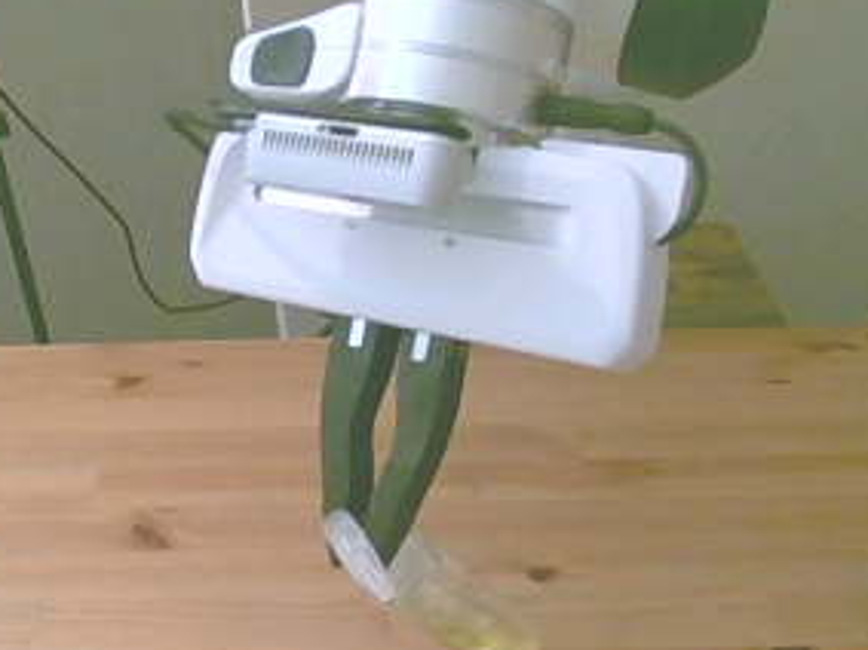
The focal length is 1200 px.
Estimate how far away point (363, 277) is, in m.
0.471
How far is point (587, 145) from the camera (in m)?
0.428
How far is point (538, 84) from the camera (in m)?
0.444
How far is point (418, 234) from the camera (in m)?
0.459
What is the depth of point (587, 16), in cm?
51.7
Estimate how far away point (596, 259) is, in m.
0.424
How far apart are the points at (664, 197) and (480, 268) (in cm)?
7.1
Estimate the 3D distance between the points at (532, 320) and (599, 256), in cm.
3.3
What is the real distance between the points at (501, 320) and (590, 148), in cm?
6.9
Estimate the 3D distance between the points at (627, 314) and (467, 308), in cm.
6.2
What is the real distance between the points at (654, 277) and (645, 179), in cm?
3.5
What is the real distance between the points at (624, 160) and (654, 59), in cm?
12.9
